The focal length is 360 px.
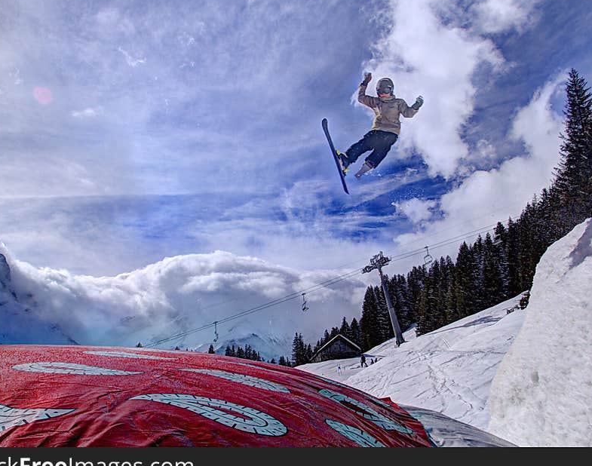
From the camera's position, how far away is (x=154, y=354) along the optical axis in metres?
3.34

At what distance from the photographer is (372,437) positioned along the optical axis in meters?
2.09

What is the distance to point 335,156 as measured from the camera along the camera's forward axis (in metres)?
10.8

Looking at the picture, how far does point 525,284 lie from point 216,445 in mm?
43566

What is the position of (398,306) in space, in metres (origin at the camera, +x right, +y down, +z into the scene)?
(17.25, 12.45, 60.77)

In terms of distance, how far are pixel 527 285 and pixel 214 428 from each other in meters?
41.9

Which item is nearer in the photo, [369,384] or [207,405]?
[207,405]

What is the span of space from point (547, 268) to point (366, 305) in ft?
168

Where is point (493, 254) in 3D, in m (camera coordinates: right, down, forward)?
(24.86, 2.75, 45.86)

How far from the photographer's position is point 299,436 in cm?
166

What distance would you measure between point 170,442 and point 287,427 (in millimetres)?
625

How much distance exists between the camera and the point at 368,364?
75.1ft

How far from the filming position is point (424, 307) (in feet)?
157

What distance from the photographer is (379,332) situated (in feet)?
165

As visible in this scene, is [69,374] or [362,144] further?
[362,144]

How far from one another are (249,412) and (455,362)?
8.32m

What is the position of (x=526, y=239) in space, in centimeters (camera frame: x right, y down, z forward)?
(2623, 77, 4156)

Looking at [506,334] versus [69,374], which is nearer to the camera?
[69,374]

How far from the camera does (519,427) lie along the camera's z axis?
3.47 m

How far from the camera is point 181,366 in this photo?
2611 millimetres
